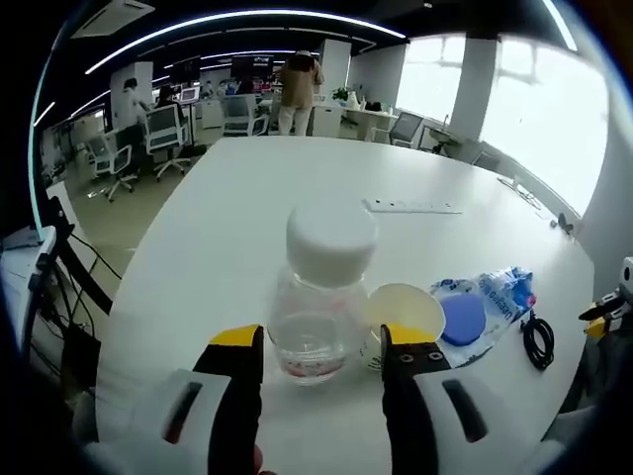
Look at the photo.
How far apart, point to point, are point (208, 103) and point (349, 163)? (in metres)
5.063 metres
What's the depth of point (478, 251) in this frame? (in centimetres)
35.5 centimetres
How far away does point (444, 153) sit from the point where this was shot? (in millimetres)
2450 millimetres
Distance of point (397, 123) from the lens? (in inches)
88.8 inches
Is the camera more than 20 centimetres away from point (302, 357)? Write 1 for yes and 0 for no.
0
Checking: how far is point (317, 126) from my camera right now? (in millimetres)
2726 millimetres
